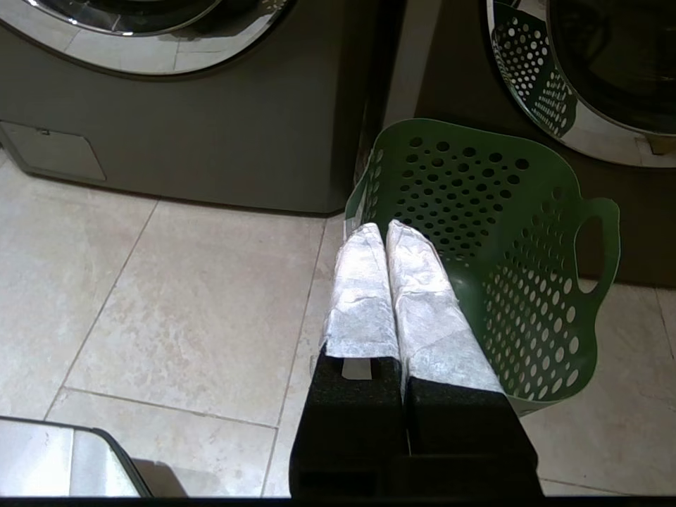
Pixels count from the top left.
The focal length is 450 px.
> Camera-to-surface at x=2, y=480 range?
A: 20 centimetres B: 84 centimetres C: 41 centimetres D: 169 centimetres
C
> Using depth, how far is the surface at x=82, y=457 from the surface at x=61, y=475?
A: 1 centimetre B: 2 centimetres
B
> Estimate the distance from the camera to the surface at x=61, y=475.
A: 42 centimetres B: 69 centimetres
A
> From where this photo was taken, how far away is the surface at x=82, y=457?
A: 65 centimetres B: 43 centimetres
B
